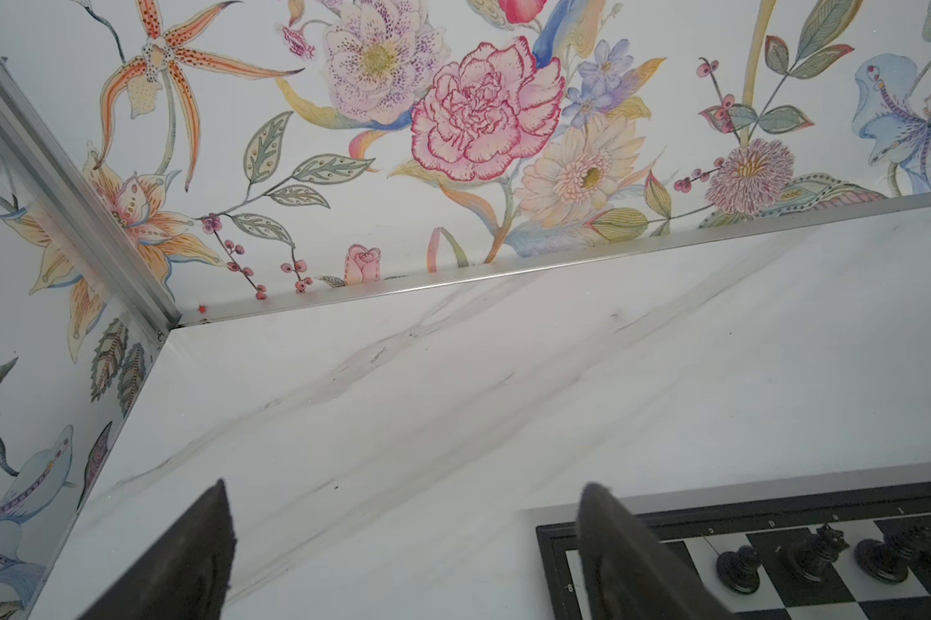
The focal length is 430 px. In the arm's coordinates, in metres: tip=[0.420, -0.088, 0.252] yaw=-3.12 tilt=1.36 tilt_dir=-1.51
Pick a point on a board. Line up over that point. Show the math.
Board: pixel (793, 610)
Spot straight below the gripper: below the image
Error right in the image ≈ 0.175 m
Error up in the image ≈ 0.027 m
Image right, in the arm's axes = (cos(yaw), sin(yaw)) = (cos(-3.12), sin(-3.12)) = (-1.000, -0.022)
Image up, in the arm's axes = (-sin(yaw), cos(yaw)) = (0.022, -1.000)
Move = error right × image right + error up × image up = 0.175 × (-1.000, -0.022) + 0.027 × (0.022, -1.000) = (-0.174, -0.031) m
Target = tip + move = (0.420, -0.088) + (-0.174, -0.031) = (0.246, -0.119) m
Length of the move = √((-0.174)² + (-0.031)²) = 0.177 m
Lined up already (within 0.02 m)? 0.177 ≥ 0.02, so no
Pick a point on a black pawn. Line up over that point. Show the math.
Black pawn: pixel (883, 557)
Spot straight below the gripper: below the image
Error right in the image ≈ 0.225 m
Error up in the image ≈ 0.043 m
Image right, in the arm's axes = (cos(yaw), sin(yaw)) = (cos(-3.12), sin(-3.12)) = (-1.000, -0.022)
Image up, in the arm's axes = (-sin(yaw), cos(yaw)) = (0.022, -1.000)
Move = error right × image right + error up × image up = 0.225 × (-1.000, -0.022) + 0.043 × (0.022, -1.000) = (-0.224, -0.048) m
Target = tip + move = (0.420, -0.088) + (-0.224, -0.048) = (0.196, -0.136) m
Length of the move = √((-0.224)² + (-0.048)²) = 0.229 m
Lined up already (within 0.02 m)? 0.229 ≥ 0.02, so no
